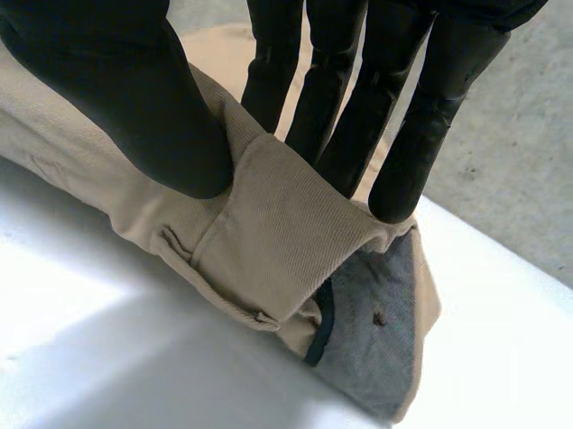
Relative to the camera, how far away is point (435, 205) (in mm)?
600

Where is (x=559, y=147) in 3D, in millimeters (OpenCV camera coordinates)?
(400, -98, 518)

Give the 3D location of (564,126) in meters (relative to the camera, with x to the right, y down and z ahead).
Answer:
(0.401, -0.127, 0.511)

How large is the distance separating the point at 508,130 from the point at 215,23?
62.6 cm

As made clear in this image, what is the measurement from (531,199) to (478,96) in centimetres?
17.9

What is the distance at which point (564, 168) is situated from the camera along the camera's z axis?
1.705 ft

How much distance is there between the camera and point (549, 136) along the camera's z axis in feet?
1.711

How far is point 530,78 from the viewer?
1.710 feet

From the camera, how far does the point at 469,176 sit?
584mm

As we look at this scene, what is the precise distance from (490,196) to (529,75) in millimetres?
187

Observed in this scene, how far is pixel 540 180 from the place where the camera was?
1.763 feet

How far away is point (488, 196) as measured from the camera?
576 mm

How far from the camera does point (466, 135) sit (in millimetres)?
576

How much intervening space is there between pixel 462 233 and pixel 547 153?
0.582ft

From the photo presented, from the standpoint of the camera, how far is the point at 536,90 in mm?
520

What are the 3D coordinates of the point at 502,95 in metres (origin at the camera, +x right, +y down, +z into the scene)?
(0.330, -0.182, 0.542)
